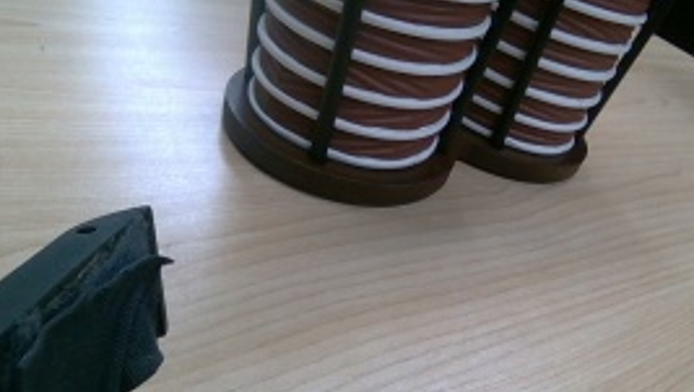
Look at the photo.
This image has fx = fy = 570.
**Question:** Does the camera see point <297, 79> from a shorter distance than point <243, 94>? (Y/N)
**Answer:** Y.

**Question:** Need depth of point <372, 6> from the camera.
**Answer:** It's about 7.4 in away.

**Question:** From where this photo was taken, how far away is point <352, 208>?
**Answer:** 8.8 in, roughly.

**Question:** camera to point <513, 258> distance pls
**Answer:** That's 8.8 in.

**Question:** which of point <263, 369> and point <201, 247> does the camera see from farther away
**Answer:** Probably point <201, 247>.

